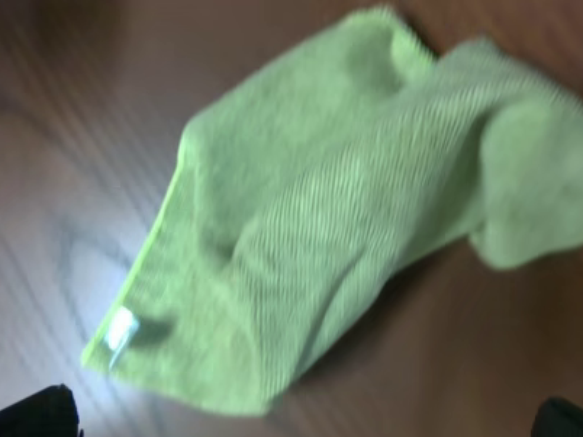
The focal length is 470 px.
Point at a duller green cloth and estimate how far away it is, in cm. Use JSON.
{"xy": [379, 151], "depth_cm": 18.1}
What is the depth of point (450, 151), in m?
0.18
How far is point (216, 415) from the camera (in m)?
0.28
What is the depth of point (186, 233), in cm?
27.4
